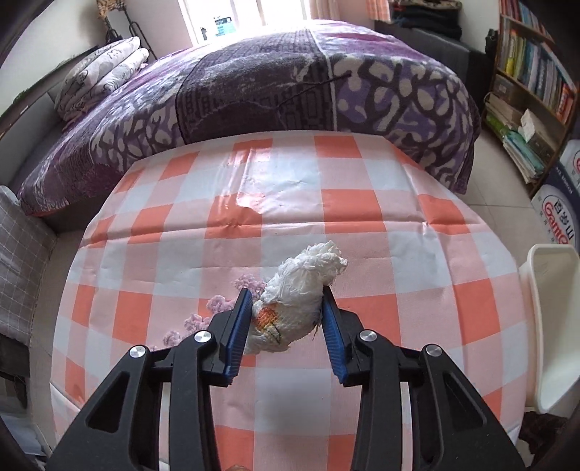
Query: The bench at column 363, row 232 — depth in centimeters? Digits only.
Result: 19.0
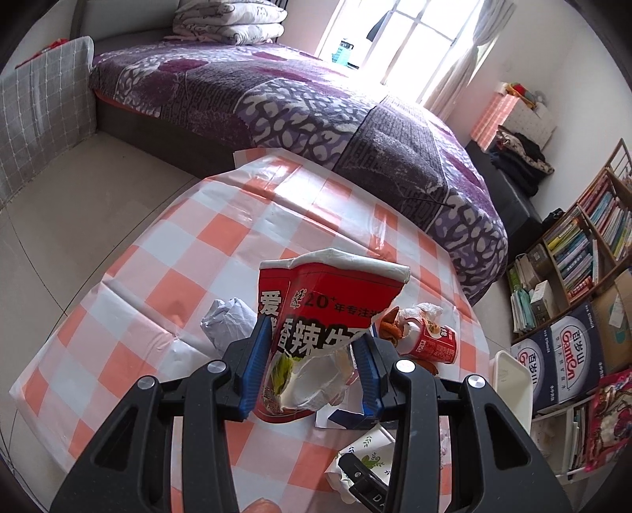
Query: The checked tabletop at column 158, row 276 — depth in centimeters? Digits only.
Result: 24.8
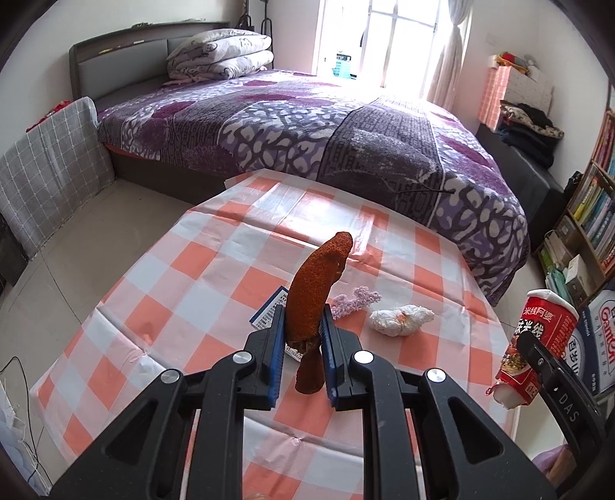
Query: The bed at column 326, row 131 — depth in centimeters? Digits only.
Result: 48.1
